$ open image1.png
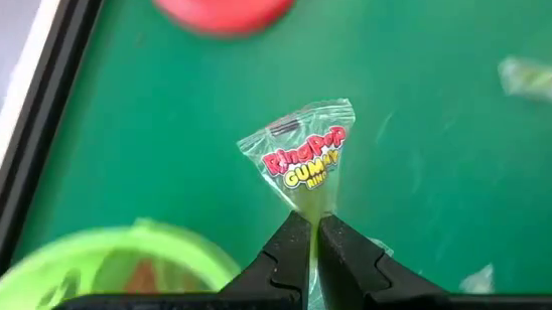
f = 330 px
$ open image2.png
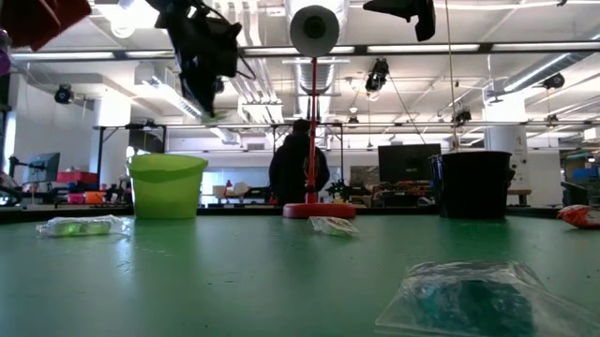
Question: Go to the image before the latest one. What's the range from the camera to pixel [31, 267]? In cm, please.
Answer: 16.2 cm.

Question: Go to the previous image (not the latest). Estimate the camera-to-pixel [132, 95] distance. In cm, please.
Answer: 28.4 cm.

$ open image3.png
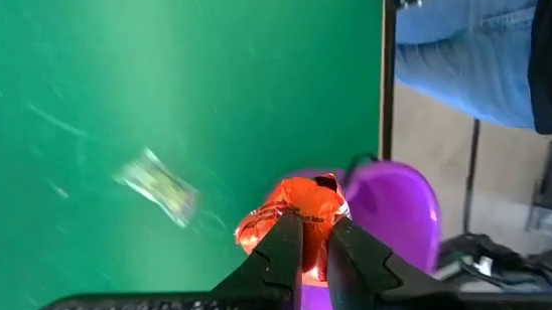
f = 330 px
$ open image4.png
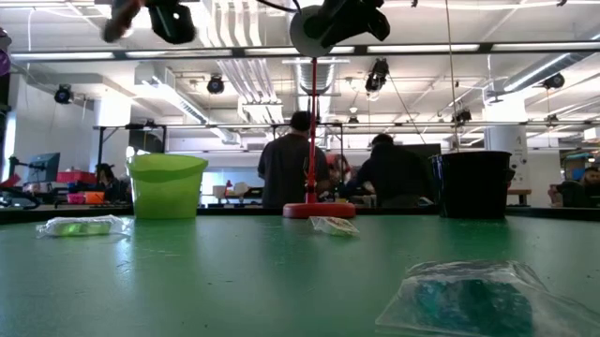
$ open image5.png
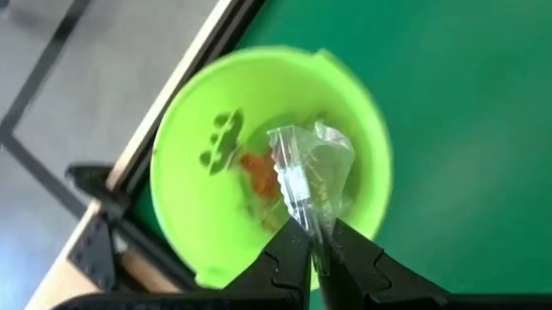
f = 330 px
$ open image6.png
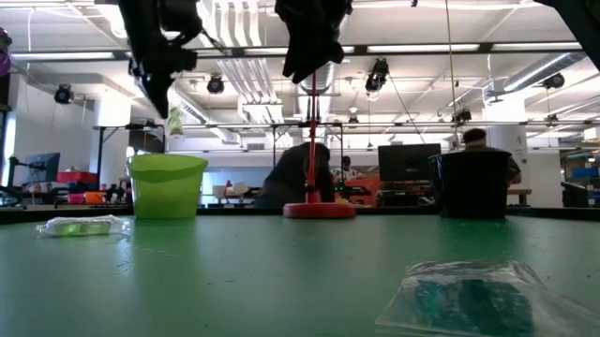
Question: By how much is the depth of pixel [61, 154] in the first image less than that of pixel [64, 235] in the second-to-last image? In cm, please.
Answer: 108.9 cm.

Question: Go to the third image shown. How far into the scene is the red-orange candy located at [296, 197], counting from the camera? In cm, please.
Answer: 10.9 cm.

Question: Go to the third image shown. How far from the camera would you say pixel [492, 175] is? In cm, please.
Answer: 214.6 cm.

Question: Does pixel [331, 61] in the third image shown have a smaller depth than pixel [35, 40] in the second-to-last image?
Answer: Yes.

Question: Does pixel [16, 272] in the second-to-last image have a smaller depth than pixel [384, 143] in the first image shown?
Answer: No.

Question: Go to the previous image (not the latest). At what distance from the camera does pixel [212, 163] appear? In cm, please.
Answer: 27.2 cm.

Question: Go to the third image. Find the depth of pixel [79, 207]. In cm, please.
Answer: 28.0 cm.

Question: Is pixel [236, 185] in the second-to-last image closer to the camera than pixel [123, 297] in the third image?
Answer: No.

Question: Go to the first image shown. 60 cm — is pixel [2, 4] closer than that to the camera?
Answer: Yes.

